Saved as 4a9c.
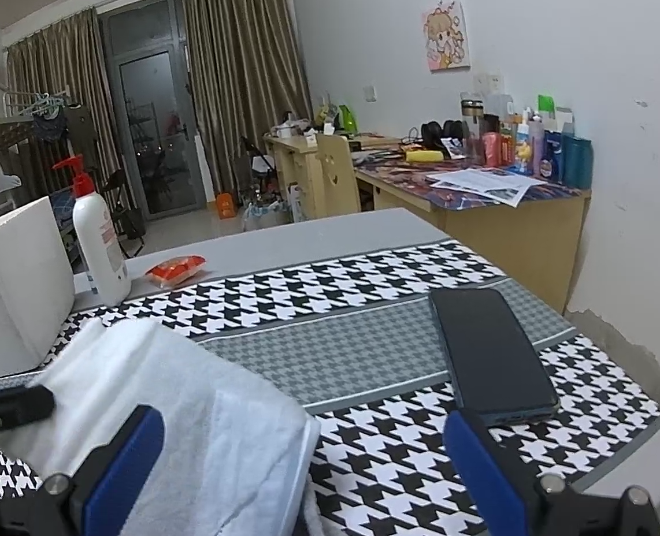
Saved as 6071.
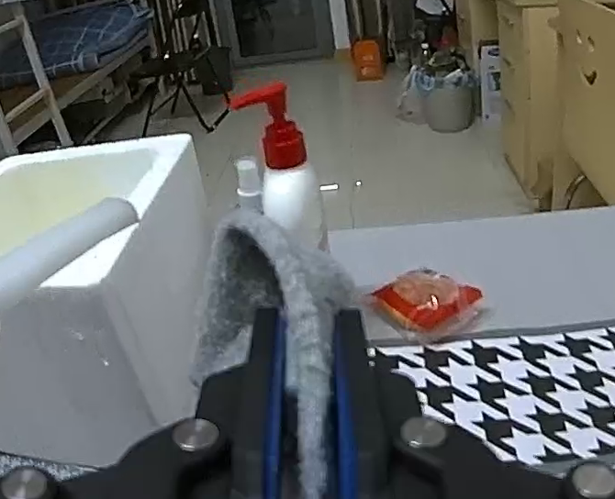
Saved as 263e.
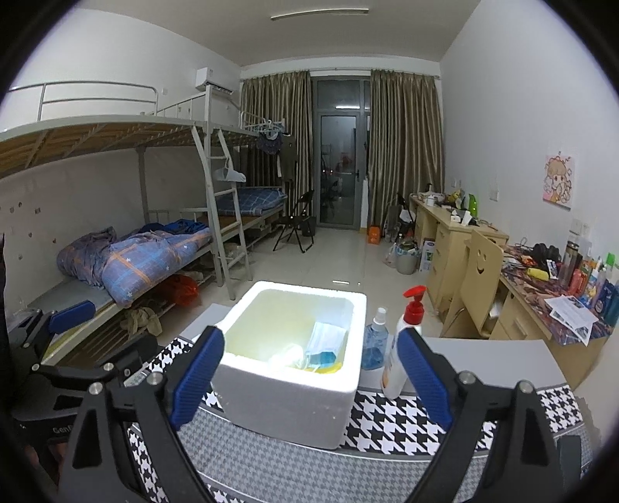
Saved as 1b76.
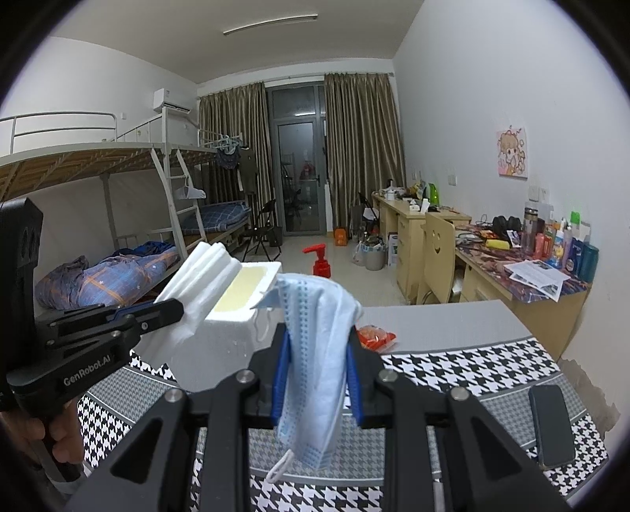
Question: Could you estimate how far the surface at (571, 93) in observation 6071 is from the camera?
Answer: Its depth is about 117 cm.

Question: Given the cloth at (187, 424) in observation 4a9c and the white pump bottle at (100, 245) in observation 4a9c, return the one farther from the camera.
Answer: The white pump bottle is the more distant one.

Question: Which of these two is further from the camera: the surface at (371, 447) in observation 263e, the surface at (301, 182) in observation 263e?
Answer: The surface at (301, 182) in observation 263e is more distant.

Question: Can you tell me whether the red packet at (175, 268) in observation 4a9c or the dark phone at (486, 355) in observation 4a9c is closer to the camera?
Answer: The dark phone is in front.

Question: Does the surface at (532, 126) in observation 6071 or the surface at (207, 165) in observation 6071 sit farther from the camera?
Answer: The surface at (207, 165) in observation 6071 is farther.

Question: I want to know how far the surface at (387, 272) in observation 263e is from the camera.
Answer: Its depth is about 250 cm.

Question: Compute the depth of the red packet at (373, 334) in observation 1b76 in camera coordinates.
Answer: Looks like 42 cm.

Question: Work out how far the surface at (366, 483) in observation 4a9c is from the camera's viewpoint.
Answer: Approximately 17 cm.

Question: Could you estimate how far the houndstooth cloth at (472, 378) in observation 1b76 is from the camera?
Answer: Roughly 31 cm.

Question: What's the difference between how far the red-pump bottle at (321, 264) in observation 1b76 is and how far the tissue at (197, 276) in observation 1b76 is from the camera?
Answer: By about 19 cm.

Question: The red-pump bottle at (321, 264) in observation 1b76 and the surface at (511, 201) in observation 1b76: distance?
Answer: 145 cm

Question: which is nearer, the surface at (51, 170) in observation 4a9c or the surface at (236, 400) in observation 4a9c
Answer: The surface at (236, 400) in observation 4a9c is closest.

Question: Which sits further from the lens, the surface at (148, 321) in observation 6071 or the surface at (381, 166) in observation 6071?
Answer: My answer is the surface at (381, 166) in observation 6071.

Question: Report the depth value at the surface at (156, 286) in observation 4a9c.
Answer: Estimated at 43 cm.

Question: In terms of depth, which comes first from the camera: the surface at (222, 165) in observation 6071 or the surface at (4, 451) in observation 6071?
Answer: The surface at (4, 451) in observation 6071 is closer.

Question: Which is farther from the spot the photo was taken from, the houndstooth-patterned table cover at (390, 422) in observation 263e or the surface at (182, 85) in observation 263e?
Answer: The surface at (182, 85) in observation 263e is the farther one.

